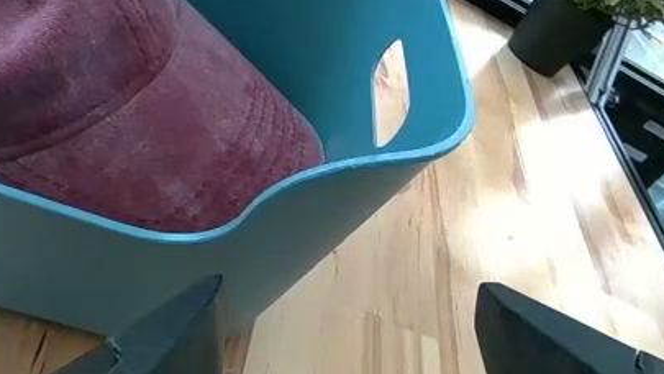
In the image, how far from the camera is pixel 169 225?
0.163 metres

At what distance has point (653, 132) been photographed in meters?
0.681

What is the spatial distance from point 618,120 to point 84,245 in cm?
69.0

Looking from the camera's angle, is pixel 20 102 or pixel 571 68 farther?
pixel 571 68

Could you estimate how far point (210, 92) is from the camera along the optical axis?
7.15 inches

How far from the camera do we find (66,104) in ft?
0.468

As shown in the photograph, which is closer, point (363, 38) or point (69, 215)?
point (69, 215)

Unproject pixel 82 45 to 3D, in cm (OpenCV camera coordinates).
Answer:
(-6.6, -3.8, 14.1)

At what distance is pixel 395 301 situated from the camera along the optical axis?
0.248 m

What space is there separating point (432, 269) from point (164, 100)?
0.542 feet

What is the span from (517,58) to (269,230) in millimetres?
491

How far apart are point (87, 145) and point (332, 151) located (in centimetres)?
9.9

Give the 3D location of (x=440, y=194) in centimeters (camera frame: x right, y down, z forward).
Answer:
(6.6, 0.5, 32.9)

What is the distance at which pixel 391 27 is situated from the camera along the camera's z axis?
0.210 meters

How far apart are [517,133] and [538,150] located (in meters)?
0.022

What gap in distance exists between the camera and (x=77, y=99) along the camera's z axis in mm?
145

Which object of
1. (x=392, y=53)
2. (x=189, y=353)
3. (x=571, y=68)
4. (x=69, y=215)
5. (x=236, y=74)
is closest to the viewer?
(x=189, y=353)

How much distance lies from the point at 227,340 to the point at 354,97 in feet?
0.358

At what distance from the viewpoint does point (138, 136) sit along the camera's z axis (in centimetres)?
16.1

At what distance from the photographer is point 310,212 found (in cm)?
12.2

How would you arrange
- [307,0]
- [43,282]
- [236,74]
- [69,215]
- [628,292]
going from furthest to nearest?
[628,292], [307,0], [236,74], [43,282], [69,215]

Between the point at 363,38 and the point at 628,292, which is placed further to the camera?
the point at 628,292

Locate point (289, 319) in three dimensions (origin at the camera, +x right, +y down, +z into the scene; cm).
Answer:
(-1.7, 5.4, 21.3)
